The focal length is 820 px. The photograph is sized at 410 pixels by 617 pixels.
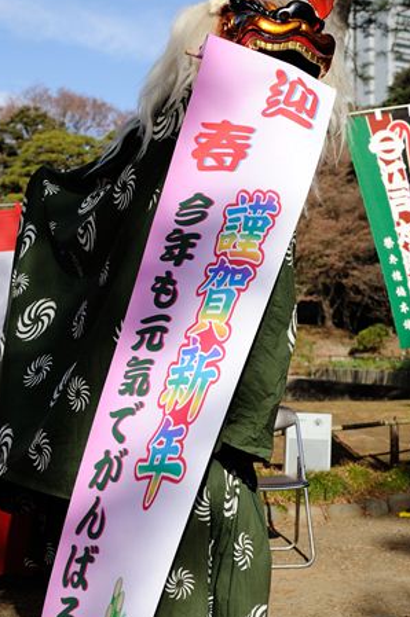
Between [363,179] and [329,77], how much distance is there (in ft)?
10.2

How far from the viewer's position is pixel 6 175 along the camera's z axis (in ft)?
72.9

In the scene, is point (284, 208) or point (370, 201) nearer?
point (284, 208)

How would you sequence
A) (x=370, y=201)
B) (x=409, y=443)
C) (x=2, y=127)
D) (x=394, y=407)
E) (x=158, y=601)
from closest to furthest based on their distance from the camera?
(x=158, y=601) < (x=370, y=201) < (x=409, y=443) < (x=394, y=407) < (x=2, y=127)

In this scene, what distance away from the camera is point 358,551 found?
195 inches

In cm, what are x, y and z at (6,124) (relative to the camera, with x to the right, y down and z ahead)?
(-570, -528, 2365)

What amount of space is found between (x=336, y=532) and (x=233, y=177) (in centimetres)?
364

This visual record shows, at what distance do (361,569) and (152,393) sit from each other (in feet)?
9.47

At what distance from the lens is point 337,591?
4.20 metres

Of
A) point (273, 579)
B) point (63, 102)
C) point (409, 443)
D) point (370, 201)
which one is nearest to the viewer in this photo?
point (273, 579)

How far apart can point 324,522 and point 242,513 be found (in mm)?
3326

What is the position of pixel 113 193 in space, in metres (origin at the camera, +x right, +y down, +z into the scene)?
(-0.30, -0.38, 2.72)

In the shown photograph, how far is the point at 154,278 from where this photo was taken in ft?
7.61

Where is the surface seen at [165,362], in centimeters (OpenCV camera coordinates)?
(-11, 15, 223)

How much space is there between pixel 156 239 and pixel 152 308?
207 mm

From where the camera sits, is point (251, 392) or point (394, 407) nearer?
point (251, 392)

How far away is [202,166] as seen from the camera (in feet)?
7.81

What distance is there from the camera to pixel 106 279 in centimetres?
255

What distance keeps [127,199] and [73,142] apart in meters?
20.0

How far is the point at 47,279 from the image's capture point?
289cm

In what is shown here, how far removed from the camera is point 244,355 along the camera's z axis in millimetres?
2234

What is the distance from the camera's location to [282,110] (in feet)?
8.05
